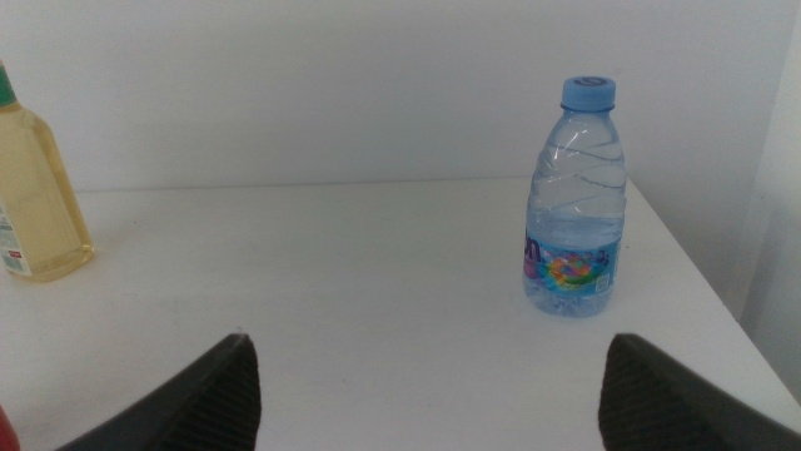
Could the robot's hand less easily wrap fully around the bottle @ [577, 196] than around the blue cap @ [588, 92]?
yes
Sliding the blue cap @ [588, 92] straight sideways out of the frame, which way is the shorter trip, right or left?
right
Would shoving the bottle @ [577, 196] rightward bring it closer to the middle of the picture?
no
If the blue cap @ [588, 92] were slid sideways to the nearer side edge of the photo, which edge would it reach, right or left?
right
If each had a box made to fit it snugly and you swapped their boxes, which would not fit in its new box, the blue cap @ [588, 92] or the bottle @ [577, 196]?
the bottle
